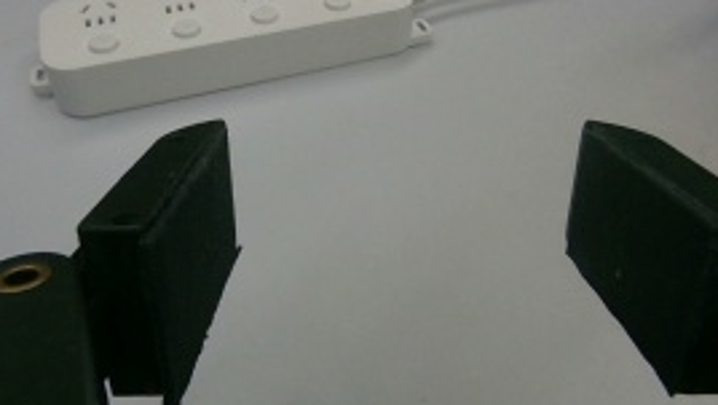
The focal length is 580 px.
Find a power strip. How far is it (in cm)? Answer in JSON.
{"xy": [143, 46], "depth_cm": 29.9}
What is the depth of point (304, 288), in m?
0.242
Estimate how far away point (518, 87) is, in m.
0.334
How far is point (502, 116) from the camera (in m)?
0.317
